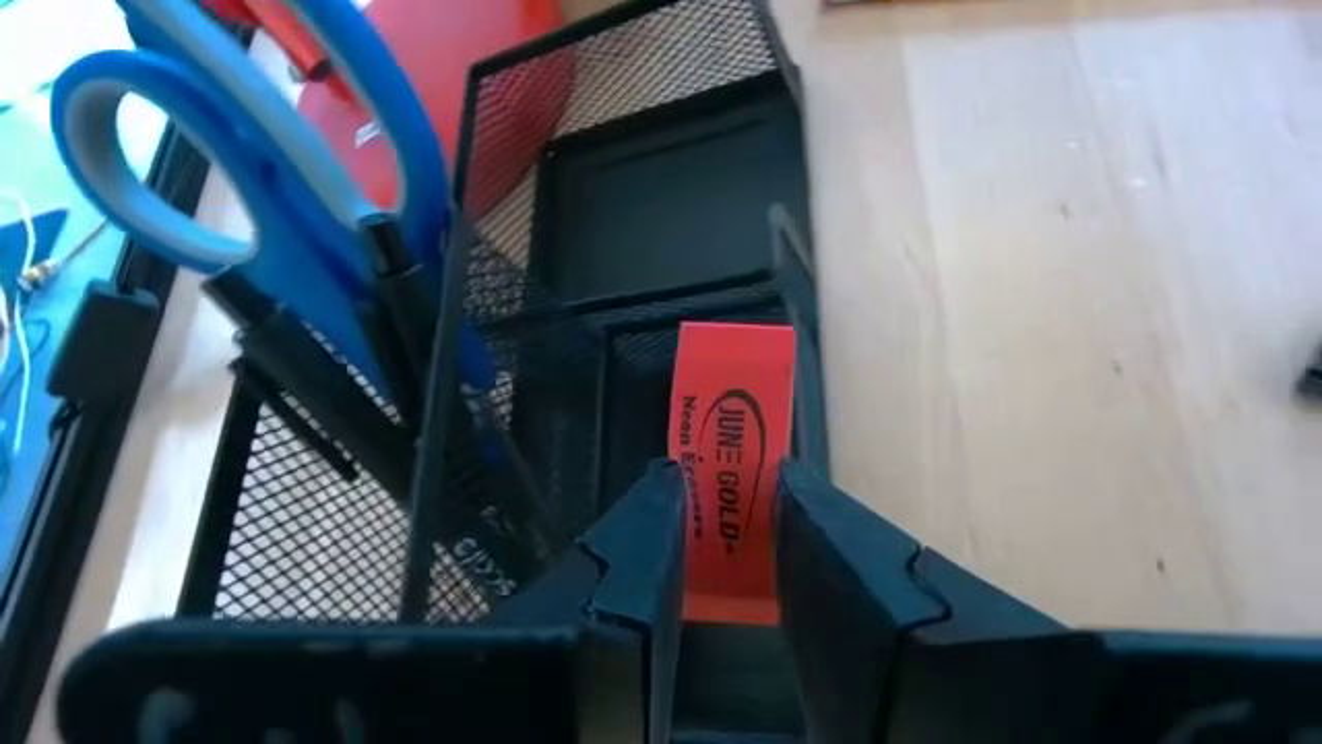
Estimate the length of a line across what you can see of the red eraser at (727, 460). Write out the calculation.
Physical span ≈ 4.8 cm
Edge pixels: (715, 623), (738, 322)
Span in the image = √((738 - 715)² + (623 - 322)²) = 302 px
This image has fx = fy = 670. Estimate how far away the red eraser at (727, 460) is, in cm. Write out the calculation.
Depth = focal length · physical span / span in the image = 670 · 4.8 / 302 = 10.6 cm
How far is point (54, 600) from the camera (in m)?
0.296
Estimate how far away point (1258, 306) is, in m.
0.154
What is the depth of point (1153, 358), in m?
0.159
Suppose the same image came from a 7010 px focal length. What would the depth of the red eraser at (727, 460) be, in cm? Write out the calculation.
Depth = focal length · physical span / span in the image = 7010 · 4.8 / 302 = 111.4 cm
